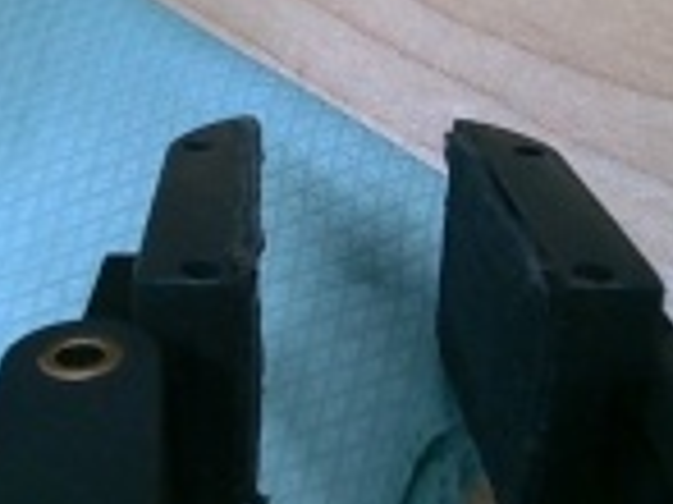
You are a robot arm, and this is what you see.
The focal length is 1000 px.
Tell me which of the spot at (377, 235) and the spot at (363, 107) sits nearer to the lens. the spot at (377, 235)
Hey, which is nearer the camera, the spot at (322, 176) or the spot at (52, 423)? the spot at (52, 423)
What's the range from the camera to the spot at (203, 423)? ~7.1 centimeters
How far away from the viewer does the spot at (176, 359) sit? ~7.1 centimeters
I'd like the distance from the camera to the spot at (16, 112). ~12.5 centimeters
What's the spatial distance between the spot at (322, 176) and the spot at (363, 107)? ~2.5 centimeters
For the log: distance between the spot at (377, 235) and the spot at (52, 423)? ~5.0 centimeters
